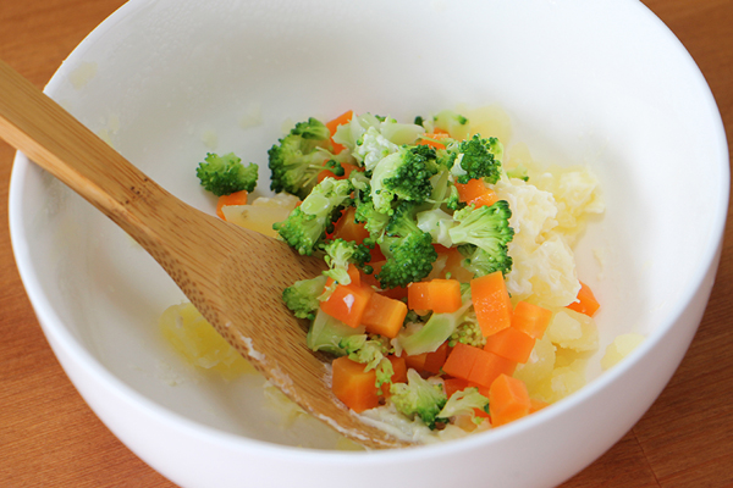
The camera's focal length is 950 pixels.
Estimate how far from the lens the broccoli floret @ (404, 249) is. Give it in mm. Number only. 273
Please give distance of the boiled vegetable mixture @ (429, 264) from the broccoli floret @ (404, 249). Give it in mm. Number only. 9
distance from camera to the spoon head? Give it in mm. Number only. 270
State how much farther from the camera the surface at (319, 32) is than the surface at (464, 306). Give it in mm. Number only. 47
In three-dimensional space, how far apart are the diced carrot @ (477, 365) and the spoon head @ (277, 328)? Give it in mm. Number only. 57
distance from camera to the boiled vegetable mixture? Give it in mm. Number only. 277
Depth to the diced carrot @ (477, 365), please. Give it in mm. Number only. 268
